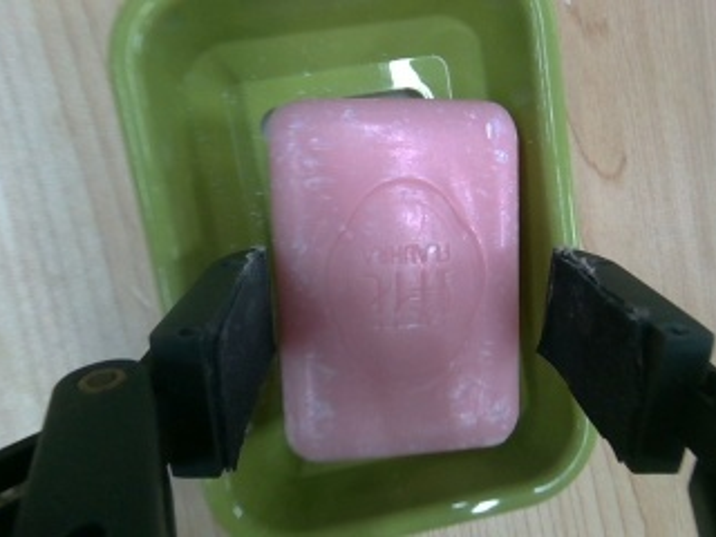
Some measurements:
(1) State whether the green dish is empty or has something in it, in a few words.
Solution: Has something in it
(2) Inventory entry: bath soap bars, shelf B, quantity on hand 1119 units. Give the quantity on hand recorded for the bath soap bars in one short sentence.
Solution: The quantity on hand is 1119 units.
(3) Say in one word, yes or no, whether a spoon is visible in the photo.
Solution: No
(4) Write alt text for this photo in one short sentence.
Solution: A pink bar of soap lies in a green dish on a wooden surface between two dark gripper fingers.
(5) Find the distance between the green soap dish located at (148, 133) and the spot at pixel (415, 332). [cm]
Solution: 6.5cm.
